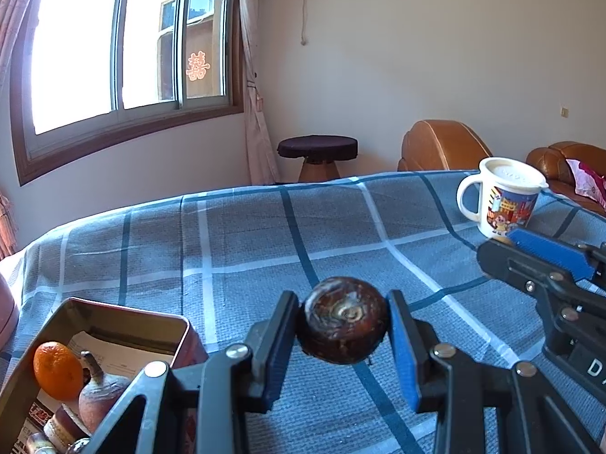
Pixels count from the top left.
Does the dark brown round fruit at pixel <344, 317> fail to be nearer the camera than the white mug?
no

At the same range, which of the white mug or the dark brown round fruit at pixel <344, 317> would return fewer points to a depth camera?
the dark brown round fruit

If only a small saucer is free to put one down on, which would fit on it more easily, the white mug or the dark brown round fruit at pixel <344, 317>?
the dark brown round fruit

Which way should I slide the picture under the crop box to centre the white mug, left or right?
left

If the camera image is displayed rotated a half-turn, which side, right or left, would the dark brown round fruit at pixel <344, 317> be on relative to the white mug?
right

